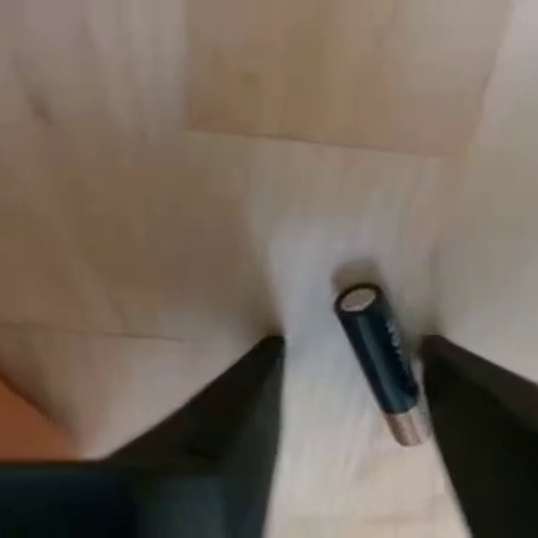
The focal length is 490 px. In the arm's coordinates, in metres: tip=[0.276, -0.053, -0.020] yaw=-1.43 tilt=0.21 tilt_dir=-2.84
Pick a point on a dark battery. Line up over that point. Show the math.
Dark battery: pixel (378, 363)
Where the gripper would land: (349, 353)
Error right in the picture ≈ 0.003 m
Error up in the picture ≈ 0.015 m, ignoring height (the point only appears below the landing spot because of the viewpoint)
Picture right, in the arm's axes = (cos(yaw), sin(yaw)) = (cos(-1.43), sin(-1.43)) = (0.140, -0.990)
Picture up, in the arm's axes = (-sin(yaw), cos(yaw)) = (0.990, 0.140)
Move = error right × picture right + error up × picture up = 0.003 × (0.140, -0.990) + 0.015 × (0.990, 0.140) = (0.015, -0.001) m
Target = tip + move = (0.276, -0.053) + (0.015, -0.001) = (0.291, -0.054) m
Length of the move = √(0.015² + (-0.001)²) = 0.015 m
Already lined up (within 0.02 m)? 0.015 < 0.02, so yes
